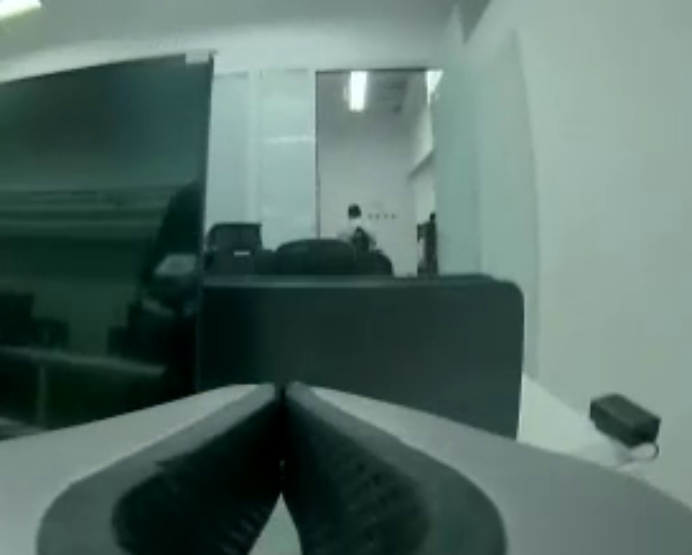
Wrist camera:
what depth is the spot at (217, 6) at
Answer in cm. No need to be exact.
302 cm
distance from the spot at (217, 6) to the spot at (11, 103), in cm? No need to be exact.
374 cm
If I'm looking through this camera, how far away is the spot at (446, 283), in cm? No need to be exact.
44 cm
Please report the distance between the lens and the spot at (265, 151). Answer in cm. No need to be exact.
321 cm
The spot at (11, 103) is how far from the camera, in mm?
308 mm
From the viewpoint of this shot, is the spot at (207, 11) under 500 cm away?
yes
